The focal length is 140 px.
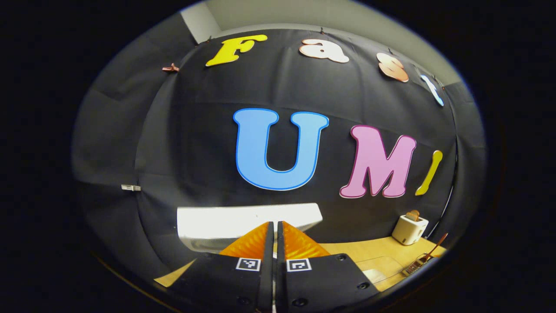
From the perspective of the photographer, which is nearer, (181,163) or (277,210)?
(277,210)

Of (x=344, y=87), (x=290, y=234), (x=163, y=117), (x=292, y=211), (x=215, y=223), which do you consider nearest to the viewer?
(x=290, y=234)

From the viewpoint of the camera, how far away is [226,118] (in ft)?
1.58

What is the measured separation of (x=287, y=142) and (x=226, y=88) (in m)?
0.37

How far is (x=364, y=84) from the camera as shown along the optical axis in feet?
1.38

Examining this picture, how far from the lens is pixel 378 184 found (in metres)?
0.43

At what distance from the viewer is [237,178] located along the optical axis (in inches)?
19.48

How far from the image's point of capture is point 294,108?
0.46 m

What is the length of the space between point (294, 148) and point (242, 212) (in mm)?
352

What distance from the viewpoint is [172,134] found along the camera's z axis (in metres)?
0.51

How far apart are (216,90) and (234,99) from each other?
4.77 inches

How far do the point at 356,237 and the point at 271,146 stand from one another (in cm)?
64.8

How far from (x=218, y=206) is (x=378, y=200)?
0.69m

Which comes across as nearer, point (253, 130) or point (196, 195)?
point (253, 130)

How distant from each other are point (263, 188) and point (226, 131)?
27.2 cm

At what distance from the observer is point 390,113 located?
1.343ft

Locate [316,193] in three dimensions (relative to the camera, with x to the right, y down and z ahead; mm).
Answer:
(138, 140, 473)

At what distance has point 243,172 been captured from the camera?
482 millimetres

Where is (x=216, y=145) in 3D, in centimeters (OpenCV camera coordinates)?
(-23.4, -5.9, 49.3)

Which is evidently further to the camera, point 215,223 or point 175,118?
point 175,118

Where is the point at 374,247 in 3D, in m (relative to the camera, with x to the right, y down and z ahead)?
(0.527, 0.540, 0.464)

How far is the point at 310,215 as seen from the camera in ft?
0.49

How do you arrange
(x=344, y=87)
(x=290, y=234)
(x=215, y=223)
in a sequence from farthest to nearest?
(x=344, y=87) → (x=215, y=223) → (x=290, y=234)
